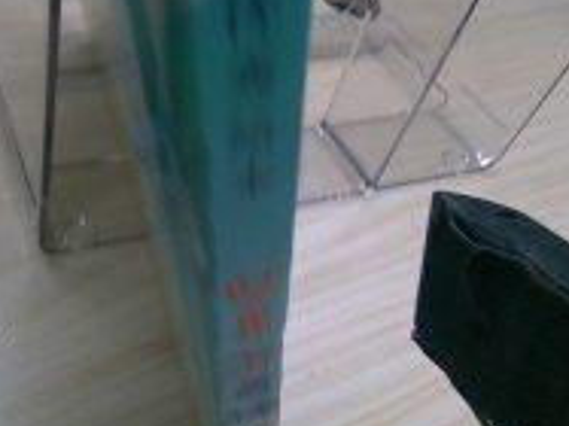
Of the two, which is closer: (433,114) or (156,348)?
(156,348)

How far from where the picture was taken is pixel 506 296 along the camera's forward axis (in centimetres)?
9.0

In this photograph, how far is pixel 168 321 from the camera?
0.248 m

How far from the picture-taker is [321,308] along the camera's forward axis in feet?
0.903

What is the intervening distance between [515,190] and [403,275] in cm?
9.8

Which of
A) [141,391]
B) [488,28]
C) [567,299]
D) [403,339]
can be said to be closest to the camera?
[567,299]

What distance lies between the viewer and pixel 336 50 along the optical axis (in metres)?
0.404

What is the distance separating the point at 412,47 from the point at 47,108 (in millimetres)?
161

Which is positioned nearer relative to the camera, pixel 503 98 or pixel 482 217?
pixel 482 217

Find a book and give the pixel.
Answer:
(238, 339)

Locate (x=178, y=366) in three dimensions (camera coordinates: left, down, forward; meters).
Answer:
(0.039, 0.056, 0.237)

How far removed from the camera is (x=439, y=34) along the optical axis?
0.920 feet

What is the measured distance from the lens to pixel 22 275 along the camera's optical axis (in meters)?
0.242

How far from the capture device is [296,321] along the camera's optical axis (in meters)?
0.268

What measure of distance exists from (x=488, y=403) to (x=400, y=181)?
0.827 feet

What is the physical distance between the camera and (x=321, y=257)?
0.294 meters

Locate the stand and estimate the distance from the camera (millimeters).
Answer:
[421,65], 293 millimeters

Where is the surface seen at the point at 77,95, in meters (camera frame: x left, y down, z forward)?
(0.102, -0.058, 0.312)

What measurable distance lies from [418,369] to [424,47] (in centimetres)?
13.1
